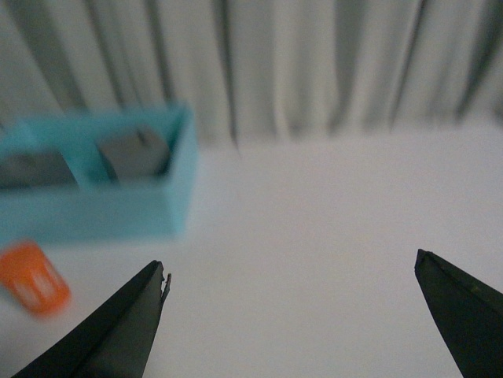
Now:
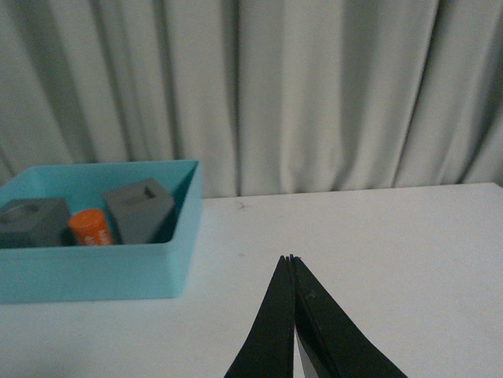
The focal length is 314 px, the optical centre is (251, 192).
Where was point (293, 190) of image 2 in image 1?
[289, 132]
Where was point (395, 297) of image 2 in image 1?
[389, 225]
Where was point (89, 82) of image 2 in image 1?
[69, 24]
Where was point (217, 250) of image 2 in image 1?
[215, 192]
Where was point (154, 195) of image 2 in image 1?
[147, 139]
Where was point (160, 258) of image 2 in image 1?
[158, 197]
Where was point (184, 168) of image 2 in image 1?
[176, 113]
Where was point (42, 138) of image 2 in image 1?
[29, 90]
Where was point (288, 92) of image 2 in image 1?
[279, 25]
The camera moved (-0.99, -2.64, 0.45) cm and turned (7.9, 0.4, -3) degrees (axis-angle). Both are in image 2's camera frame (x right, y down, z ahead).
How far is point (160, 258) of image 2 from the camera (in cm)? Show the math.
In image 1: (158, 197)
Lens distortion: small
Corrected for the turn = (158, 197) rotated by (-7.9, -0.4, 3) degrees = (153, 236)
Shift in y = 236 − 258 = -22 px
Pixels from centre = 236 − 192 = 44 px
Depth = (focal length × move down − pixels from centre × move ahead) ÷ shift = (314 × (-2.64) − 44 × 0.45) ÷ (-22) = (-828.96 − 19.8) ÷ (-22) = -848.76 ÷ (-22) = 38.6 cm
